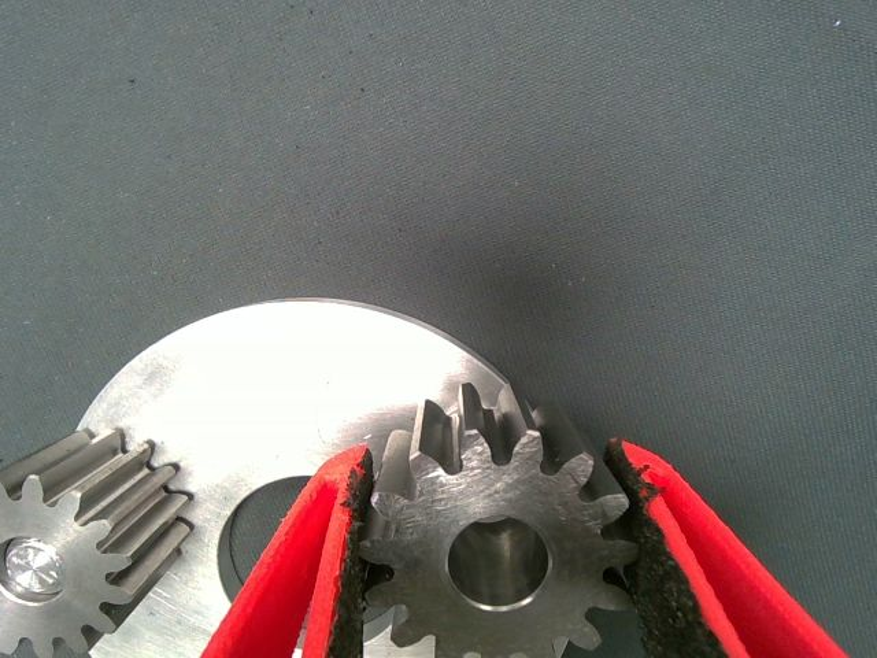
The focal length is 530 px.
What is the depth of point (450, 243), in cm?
12.9
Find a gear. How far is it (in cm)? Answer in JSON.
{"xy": [495, 503], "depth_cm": 7.6}
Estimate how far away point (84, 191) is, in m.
0.129
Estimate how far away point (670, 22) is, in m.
0.119
